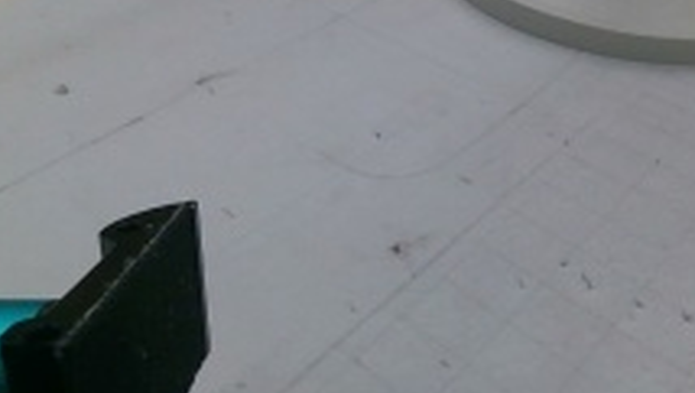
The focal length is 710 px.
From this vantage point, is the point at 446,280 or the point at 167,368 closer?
the point at 167,368

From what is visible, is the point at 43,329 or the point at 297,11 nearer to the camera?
the point at 43,329

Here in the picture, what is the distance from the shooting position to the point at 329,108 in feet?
0.922

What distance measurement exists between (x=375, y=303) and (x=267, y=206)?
55 mm

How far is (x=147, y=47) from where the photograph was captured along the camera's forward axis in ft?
1.032

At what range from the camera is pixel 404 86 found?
29.3 cm

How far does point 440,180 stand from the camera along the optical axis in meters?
0.249

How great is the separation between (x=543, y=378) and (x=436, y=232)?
0.061 meters

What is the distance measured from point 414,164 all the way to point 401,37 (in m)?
0.090

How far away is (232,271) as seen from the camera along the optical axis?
218 mm

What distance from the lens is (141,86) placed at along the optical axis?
0.958 feet

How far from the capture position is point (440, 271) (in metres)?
0.217

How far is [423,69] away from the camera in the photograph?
303mm

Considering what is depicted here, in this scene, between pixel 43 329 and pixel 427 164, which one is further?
pixel 427 164

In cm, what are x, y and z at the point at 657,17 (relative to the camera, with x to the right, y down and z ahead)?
(14.2, -8.2, 31.4)

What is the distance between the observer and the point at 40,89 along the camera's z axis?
0.290 metres

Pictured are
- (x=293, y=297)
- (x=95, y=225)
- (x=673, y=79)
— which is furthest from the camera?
(x=673, y=79)

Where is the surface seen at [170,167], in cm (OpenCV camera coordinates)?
(-6.2, -1.0, 25.4)

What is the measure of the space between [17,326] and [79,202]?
17.9 cm

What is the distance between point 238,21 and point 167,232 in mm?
256

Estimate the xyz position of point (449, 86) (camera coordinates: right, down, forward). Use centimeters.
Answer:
(4.3, -4.6, 29.3)

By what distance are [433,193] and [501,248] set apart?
0.108 feet

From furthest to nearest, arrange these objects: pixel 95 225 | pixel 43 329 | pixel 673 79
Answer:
pixel 673 79, pixel 95 225, pixel 43 329
